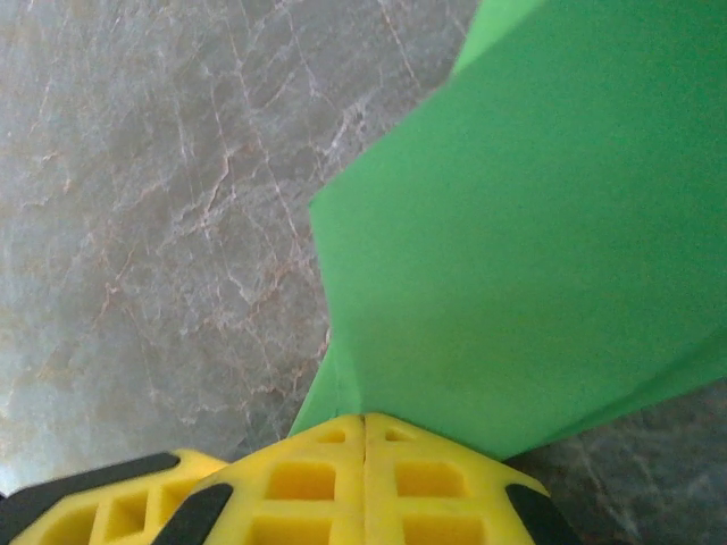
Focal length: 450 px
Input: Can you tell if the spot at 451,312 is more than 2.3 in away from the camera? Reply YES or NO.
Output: YES
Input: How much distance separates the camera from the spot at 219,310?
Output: 5.2 in
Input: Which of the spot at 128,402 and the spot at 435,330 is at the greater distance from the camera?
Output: the spot at 128,402
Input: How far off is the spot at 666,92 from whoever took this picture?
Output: 2.0 in
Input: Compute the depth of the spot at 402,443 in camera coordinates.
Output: 3.0 in
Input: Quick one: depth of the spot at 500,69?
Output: 2.6 in
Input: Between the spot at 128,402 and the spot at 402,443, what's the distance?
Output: 6.0 in
